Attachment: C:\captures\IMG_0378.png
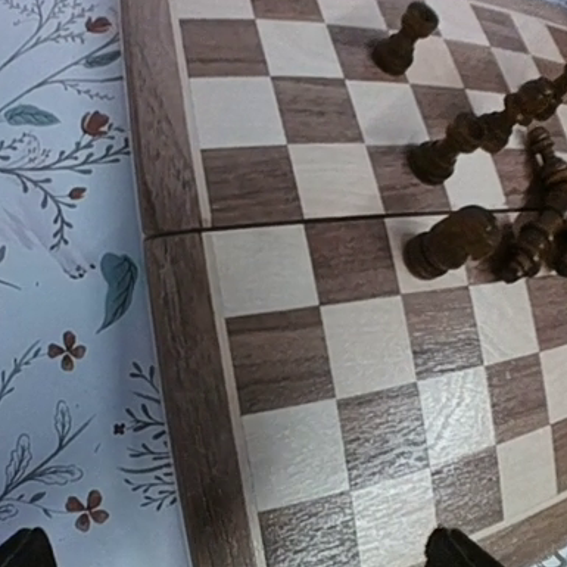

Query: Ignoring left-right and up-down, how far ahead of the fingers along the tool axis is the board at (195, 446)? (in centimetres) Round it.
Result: 5 cm
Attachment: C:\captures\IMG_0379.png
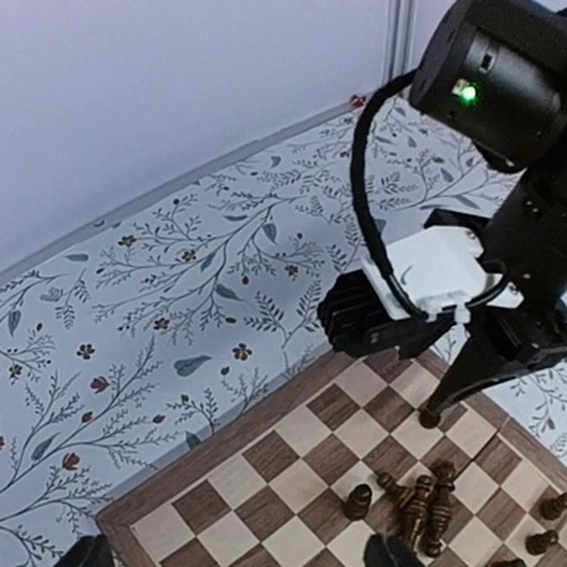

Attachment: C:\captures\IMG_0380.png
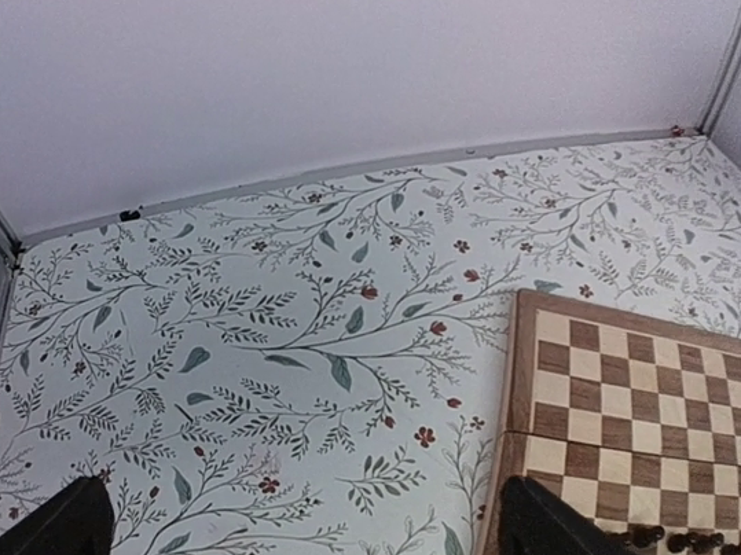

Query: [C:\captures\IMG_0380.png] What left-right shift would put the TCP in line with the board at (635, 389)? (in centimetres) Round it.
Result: right 29 cm
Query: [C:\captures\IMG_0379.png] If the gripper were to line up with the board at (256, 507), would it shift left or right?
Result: right
